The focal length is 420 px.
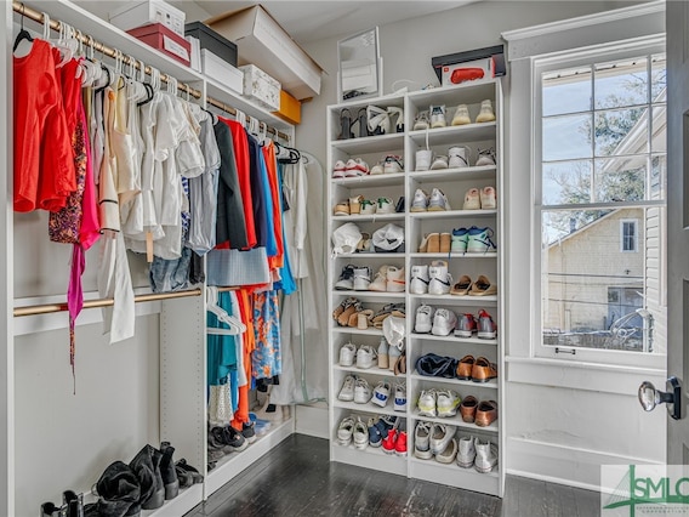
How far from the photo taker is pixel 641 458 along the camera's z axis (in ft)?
6.82

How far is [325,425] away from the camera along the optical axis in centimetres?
276

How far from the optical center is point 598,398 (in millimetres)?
2158

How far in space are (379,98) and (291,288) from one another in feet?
3.88

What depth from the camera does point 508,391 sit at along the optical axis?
2353mm

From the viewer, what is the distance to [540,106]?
2.31 m

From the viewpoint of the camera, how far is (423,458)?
7.29ft

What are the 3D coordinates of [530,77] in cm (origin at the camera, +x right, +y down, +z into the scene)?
(100, -97, 228)

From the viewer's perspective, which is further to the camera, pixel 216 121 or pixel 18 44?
pixel 216 121

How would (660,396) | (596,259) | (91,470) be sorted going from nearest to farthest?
(660,396) → (91,470) → (596,259)

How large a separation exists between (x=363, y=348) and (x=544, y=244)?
1157mm

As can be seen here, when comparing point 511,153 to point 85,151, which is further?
point 511,153

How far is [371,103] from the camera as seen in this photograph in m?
2.42

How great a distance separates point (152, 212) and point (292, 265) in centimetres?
112

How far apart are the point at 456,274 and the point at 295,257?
979 mm

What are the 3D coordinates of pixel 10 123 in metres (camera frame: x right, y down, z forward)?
(-1.00, -0.41, 1.24)

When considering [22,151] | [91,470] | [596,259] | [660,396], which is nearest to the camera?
[660,396]

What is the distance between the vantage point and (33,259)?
162cm

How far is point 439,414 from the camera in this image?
2.23 metres

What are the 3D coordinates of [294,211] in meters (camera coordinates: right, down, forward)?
(-0.31, -0.29, 2.57)

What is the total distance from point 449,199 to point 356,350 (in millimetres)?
1062

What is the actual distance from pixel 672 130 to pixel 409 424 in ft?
6.00

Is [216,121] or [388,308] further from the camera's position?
[388,308]
